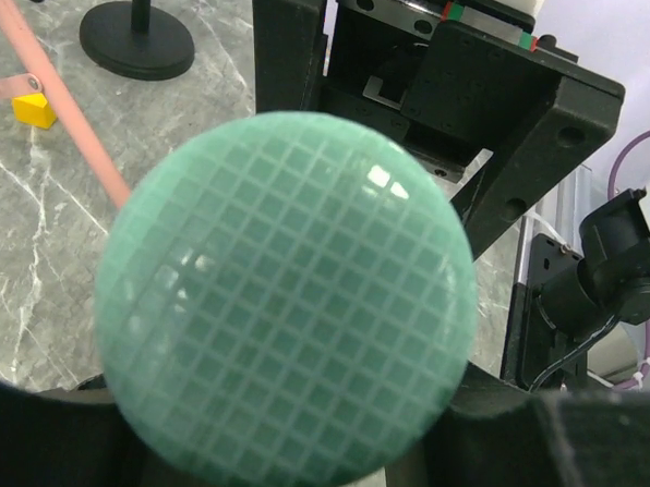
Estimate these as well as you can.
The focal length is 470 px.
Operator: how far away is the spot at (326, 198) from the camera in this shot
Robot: 6.4 centimeters, roughly.
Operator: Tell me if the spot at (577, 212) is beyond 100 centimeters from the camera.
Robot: nope
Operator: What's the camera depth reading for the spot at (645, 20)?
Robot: The depth is 51.3 centimeters.
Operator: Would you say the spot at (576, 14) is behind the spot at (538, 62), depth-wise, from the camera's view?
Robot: yep
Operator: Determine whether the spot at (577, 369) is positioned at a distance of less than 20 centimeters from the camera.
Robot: nope
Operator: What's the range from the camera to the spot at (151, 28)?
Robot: Roughly 49.1 centimeters.
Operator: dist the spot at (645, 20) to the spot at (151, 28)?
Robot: Estimated: 54.1 centimeters.
